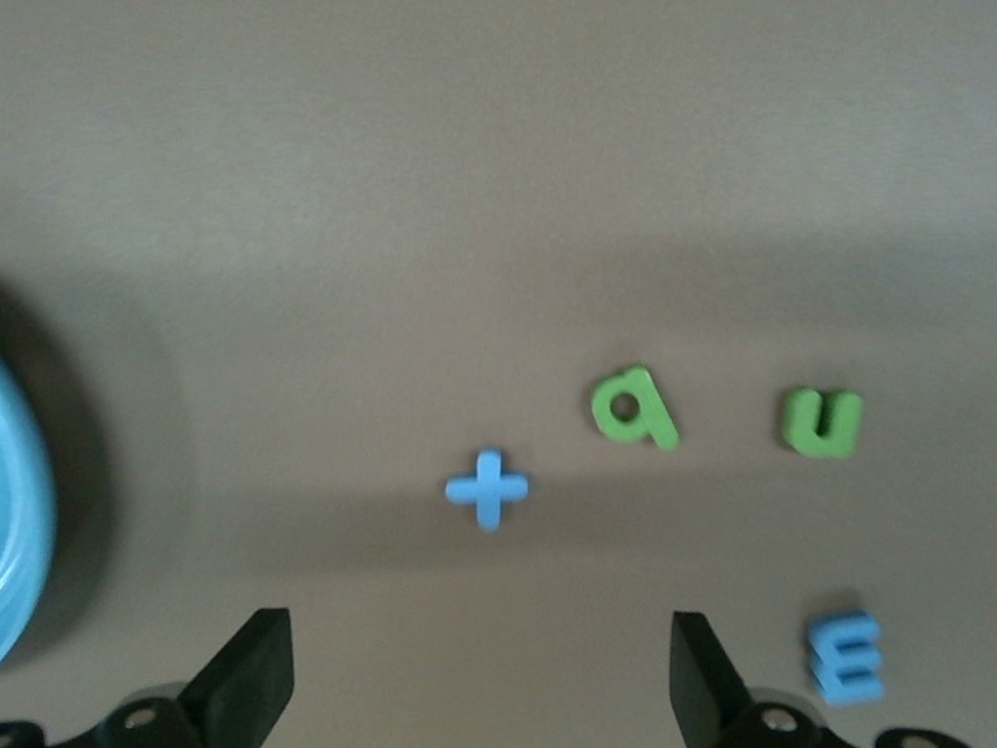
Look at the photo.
Operator: To bring the blue plate seen at (20,490) to the middle of the view, should the viewport pan right or left?
[A] right [B] left
Robot: B
Operator: If I add a logo on one half, which half keeps it off the part of the blue plate seen at (20,490), right or left?
[A] left [B] right
Robot: B
